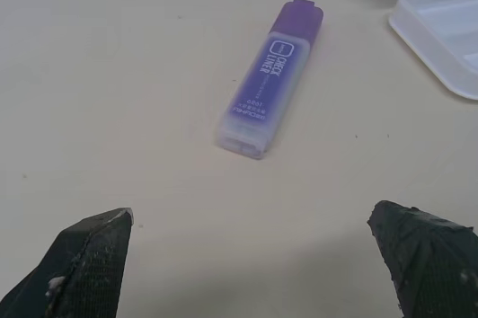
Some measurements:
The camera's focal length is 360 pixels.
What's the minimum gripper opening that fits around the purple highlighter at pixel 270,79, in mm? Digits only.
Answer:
25
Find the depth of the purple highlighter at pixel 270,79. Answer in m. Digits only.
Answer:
0.176
